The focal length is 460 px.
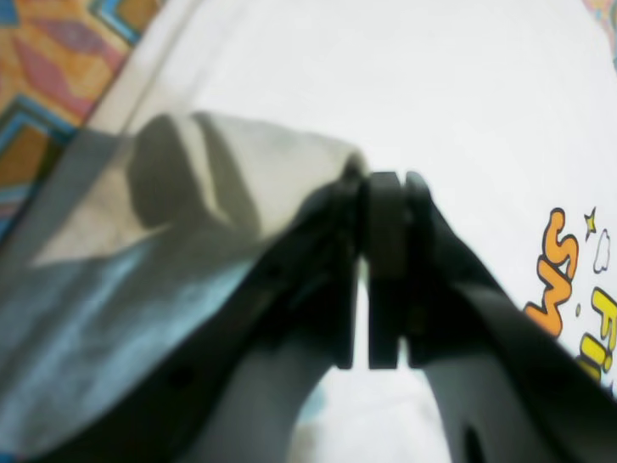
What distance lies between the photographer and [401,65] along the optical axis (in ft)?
0.623

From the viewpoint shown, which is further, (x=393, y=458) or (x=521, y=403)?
(x=393, y=458)

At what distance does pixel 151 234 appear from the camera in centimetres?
14.1

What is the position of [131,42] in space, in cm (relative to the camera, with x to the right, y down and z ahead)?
(-4.7, -5.2, 13.5)

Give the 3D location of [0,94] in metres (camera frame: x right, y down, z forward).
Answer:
(-0.072, -0.032, 0.121)

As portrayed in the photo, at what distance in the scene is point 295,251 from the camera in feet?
0.306

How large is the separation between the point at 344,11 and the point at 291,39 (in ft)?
0.089

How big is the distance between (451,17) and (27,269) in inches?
7.44

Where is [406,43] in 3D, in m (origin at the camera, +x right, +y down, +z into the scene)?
(0.042, -0.079, 0.191)

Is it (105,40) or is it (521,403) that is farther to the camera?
(105,40)

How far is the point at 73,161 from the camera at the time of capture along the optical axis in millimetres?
130

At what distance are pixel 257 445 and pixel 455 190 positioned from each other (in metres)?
0.169

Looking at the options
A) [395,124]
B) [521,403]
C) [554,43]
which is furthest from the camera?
[554,43]

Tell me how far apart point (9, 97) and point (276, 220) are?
0.243ft

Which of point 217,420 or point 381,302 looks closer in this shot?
point 217,420

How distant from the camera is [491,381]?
0.066 metres

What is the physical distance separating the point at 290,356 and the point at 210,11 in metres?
0.110

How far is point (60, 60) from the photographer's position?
0.416 feet

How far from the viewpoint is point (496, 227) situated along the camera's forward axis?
0.240 metres

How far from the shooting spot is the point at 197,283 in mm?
142

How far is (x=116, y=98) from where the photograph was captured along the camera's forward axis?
134 mm

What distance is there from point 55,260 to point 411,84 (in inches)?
5.68

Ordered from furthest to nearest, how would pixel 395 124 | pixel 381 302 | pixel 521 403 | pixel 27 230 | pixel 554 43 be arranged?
pixel 554 43 → pixel 395 124 → pixel 27 230 → pixel 381 302 → pixel 521 403
